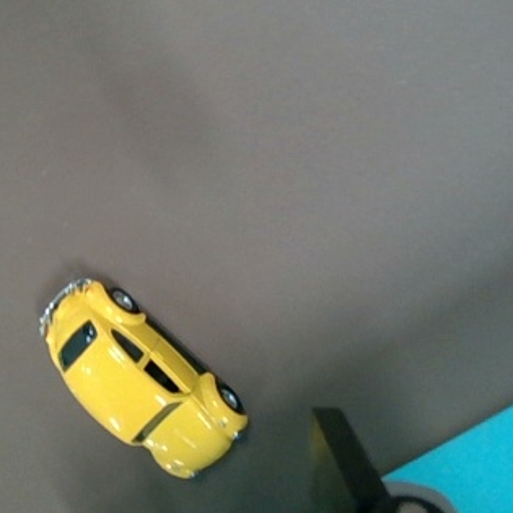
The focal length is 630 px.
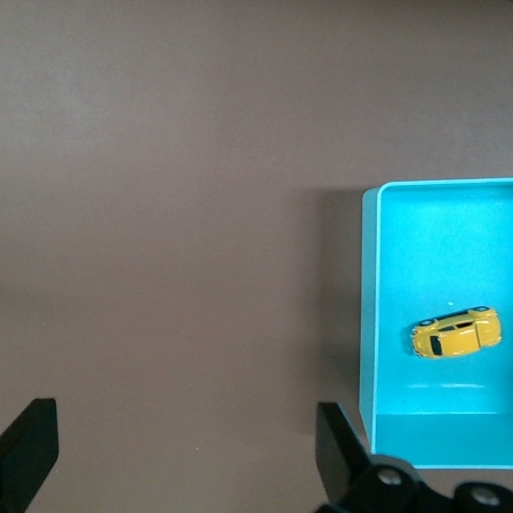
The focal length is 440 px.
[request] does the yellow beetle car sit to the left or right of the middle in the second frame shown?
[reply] right
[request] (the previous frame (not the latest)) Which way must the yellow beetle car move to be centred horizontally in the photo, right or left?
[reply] right
